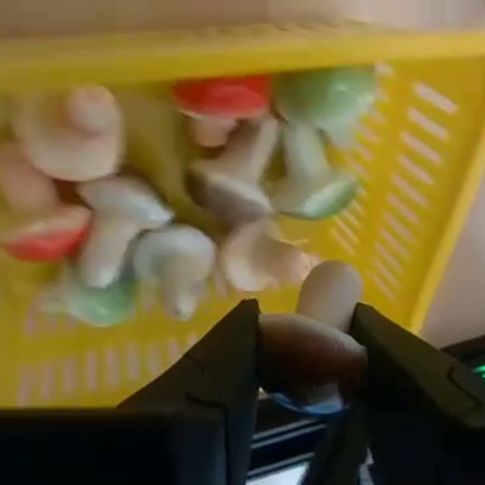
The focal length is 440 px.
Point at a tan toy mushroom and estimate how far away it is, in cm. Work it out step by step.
Pixel: (121, 197)
Opposite edges: (80, 251), (143, 182)
Apparent span = √((143 − 80)² + (251 − 182)²) = 93 px
Real span ≈ 2.9 cm
Distance from the camera = focal length × real span / apparent span = 440 × 2.9 / 93 = 13.7 cm
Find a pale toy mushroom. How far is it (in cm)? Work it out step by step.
Pixel: (222, 181)
Opposite edges: (226, 222), (235, 134)
Apparent span = √((235 − 226)² + (222 − 134)²) = 88 px
Real span ≈ 2.8 cm
Distance from the camera = focal length × real span / apparent span = 440 × 2.8 / 88 = 14.0 cm
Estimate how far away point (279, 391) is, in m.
0.090
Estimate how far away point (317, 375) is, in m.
0.087
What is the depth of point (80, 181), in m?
0.122
